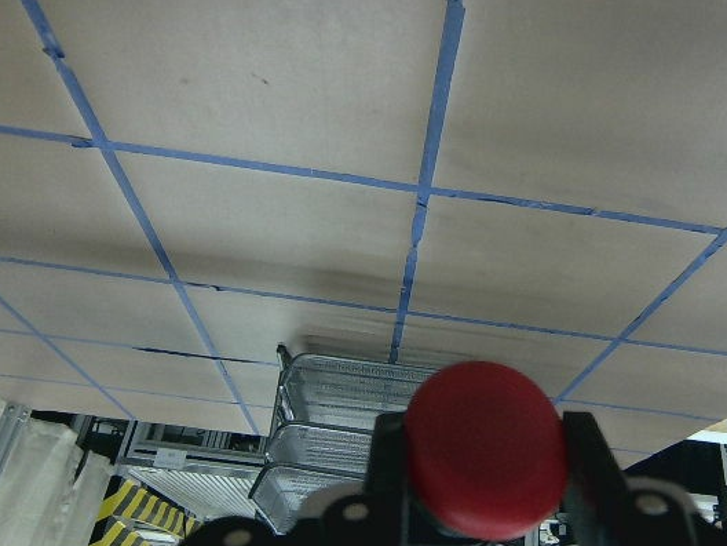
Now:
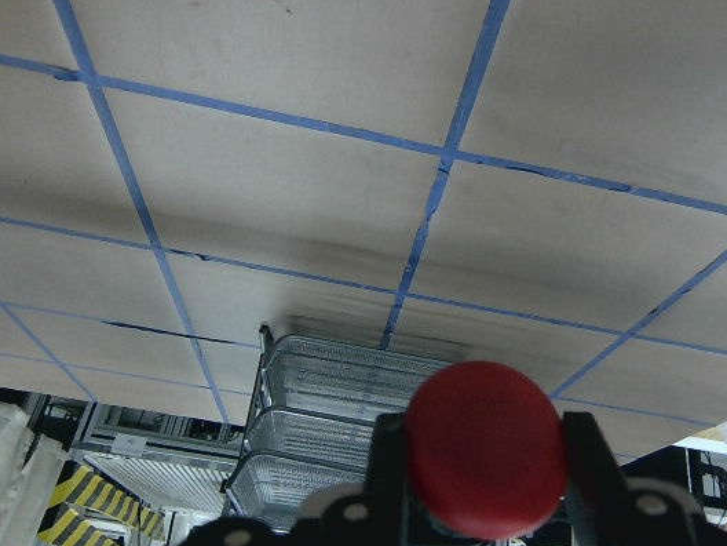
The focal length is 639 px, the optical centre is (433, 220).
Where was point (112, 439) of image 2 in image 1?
[154, 453]
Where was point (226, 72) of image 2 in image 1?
[219, 133]
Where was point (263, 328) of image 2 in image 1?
[280, 348]
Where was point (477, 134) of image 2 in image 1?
[446, 173]
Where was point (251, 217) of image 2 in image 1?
[256, 251]
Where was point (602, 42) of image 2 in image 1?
[542, 92]
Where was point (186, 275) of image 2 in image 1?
[205, 304]
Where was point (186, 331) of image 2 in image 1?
[210, 353]
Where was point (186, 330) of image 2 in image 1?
[210, 352]
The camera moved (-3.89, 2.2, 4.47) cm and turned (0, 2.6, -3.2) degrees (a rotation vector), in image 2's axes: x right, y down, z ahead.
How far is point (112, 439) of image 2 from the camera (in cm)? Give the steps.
In image 1: (154, 453)
Lens distortion: small
Without the rotation = (154, 453) rotated by (0, -2.6, 3.2) degrees = (106, 441)
Shift in x = 106 - 112 = -6 px, too small to triangulate
Depth by eye ≈ 178.6 cm
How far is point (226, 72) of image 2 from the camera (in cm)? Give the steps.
In image 1: (219, 133)
Lens distortion: small
Without the rotation = (219, 133) rotated by (0, -2.6, 3.2) degrees = (192, 119)
Shift in y = 119 - 72 = 47 px
Pixels from centre = 119 - 220 = -101 px
Depth = (focal length * move down - pixels from centre * move ahead) / shift = (639 * 2.2 - (-101) * 4.47) / 47 = (1405.8 - (-451.47)) / 47 = 1857.27 / 47 = 39.5 cm
